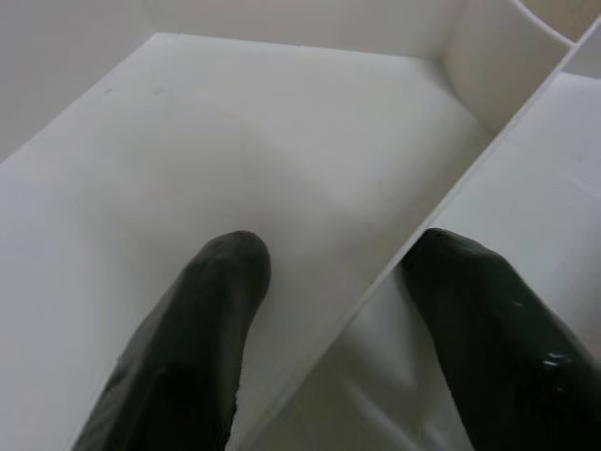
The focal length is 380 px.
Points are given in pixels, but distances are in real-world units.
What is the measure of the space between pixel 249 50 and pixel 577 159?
0.137m

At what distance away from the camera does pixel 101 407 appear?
6.1 cm

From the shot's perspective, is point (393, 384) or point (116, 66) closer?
point (393, 384)

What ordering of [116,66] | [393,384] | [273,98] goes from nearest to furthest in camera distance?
1. [393,384]
2. [273,98]
3. [116,66]

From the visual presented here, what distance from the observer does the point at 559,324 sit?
6.0cm

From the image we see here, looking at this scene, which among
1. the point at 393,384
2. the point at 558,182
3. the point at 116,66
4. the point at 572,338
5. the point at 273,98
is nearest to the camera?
the point at 572,338

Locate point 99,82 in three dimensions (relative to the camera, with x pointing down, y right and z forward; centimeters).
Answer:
(-7.0, -10.1, 18.8)

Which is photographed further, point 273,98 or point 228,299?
point 273,98

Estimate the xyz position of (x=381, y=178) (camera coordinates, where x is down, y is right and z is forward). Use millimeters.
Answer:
(-15, 26, 125)

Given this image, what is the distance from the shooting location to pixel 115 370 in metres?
0.063

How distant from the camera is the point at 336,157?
134 mm

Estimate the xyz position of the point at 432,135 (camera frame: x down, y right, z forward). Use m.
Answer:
(-0.030, 0.044, 0.130)

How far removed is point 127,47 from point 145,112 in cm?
5.2

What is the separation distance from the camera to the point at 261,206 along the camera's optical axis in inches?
5.02

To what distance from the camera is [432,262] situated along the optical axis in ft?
0.277

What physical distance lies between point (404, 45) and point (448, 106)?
3.0 cm

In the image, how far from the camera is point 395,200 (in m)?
0.120

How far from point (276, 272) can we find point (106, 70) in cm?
15.0

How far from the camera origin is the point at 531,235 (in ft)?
0.361

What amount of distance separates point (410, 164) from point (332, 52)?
6.5 centimetres

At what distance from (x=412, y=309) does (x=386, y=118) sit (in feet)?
0.230

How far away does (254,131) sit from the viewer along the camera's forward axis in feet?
0.468

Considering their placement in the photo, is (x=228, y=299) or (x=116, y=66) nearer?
(x=228, y=299)
